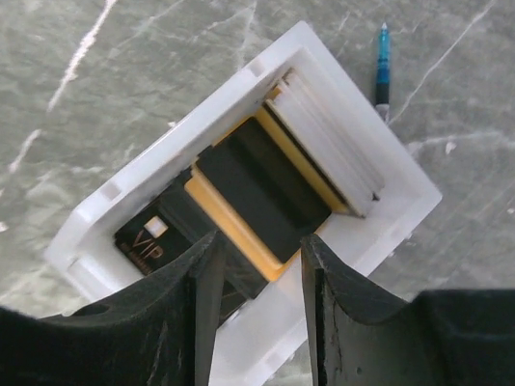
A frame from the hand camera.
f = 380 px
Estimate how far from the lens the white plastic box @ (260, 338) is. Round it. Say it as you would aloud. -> twenty centimetres
